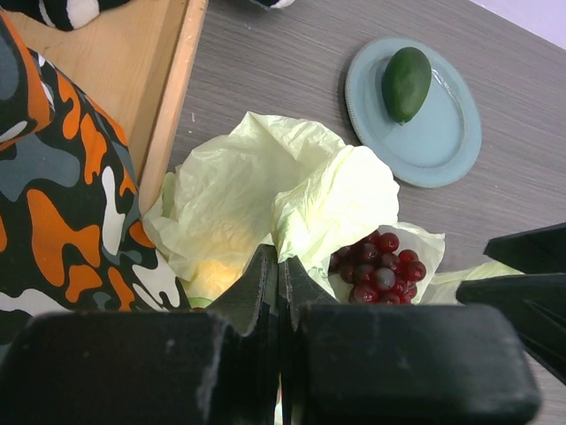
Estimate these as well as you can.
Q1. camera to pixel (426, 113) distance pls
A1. 0.481 m

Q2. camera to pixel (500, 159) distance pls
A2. 0.524 m

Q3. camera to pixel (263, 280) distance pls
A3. 0.105 m

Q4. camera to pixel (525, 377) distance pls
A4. 0.030 m

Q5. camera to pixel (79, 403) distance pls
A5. 0.029 m

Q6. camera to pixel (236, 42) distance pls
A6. 0.413 m

